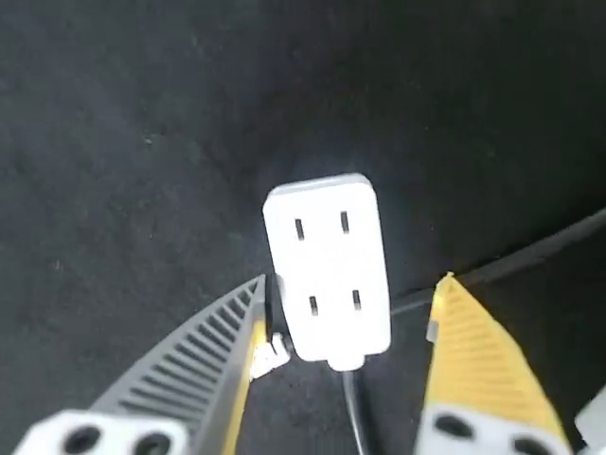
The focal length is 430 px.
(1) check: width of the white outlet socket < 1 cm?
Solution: No.
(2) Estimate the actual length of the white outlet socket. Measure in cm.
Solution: 5.7 cm.
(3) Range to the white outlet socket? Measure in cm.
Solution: 11.6 cm.
